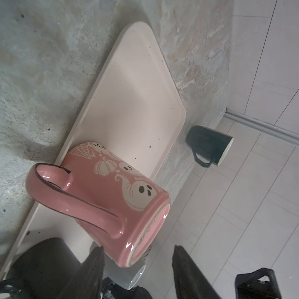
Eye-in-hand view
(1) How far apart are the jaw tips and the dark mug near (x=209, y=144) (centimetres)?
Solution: About 42.5cm
